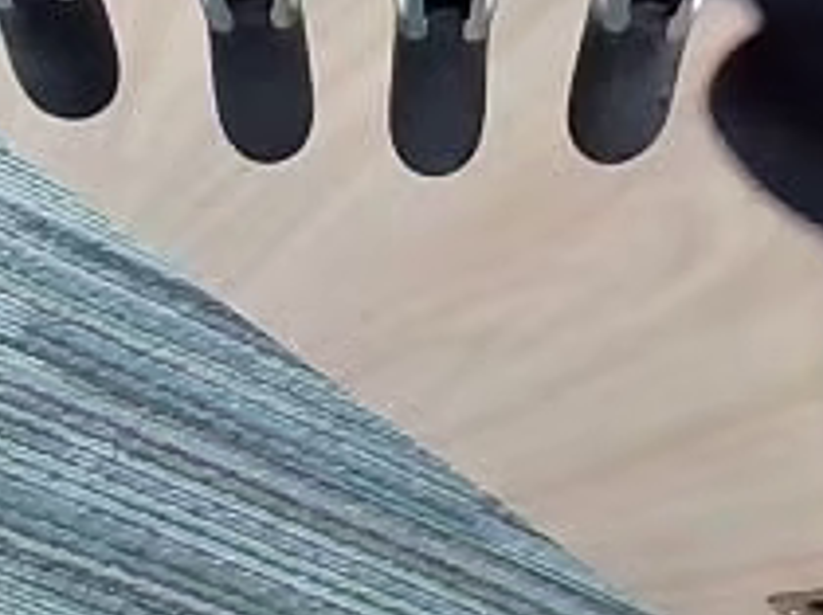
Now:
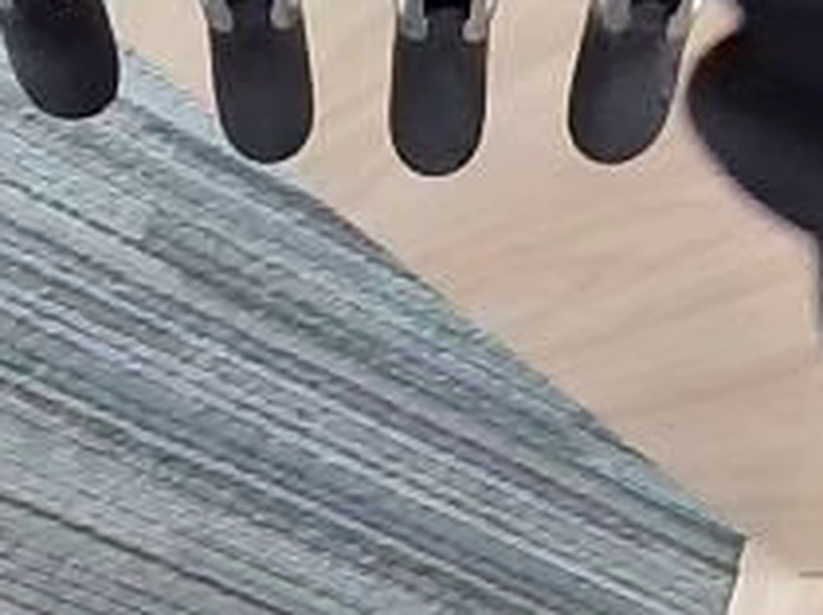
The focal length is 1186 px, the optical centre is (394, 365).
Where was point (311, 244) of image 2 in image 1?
[198, 337]
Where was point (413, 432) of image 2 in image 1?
[313, 526]
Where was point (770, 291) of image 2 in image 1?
[647, 360]
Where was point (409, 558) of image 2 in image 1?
out of view
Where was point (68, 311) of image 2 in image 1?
out of view
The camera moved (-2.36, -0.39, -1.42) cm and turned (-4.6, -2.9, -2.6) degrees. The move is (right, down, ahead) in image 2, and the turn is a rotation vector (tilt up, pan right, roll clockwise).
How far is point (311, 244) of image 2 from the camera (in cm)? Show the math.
In image 1: (198, 337)
Lens distortion: small
Corrected for the turn = (198, 337) rotated by (4.6, 2.9, 2.6) degrees = (262, 234)
Shift in x = 262 - 311 = -49 px
Pixels from centre = 262 - 394 = -132 px
Depth = (focal length * move right - pixels from centre * move ahead) / shift = (1186 * (-2.36) - (-132) * (-1.42)) / (-49) = (-2798.96 - 187.44) / (-49) = -2986.4 / (-49) = 60.9 cm
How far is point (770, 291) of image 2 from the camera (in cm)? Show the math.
In image 1: (647, 360)
Lens distortion: small
Corrected for the turn = (647, 360) rotated by (4.6, 2.9, 2.6) degrees = (714, 277)
Shift in x = 714 - 770 = -56 px
Pixels from centre = 714 - 394 = 320 px
Depth = (focal length * move right - pixels from centre * move ahead) / shift = (1186 * (-2.36) - 320 * (-1.42)) / (-56) = (-2798.96 - (-454.4)) / (-56) = -2344.56 / (-56) = 41.9 cm
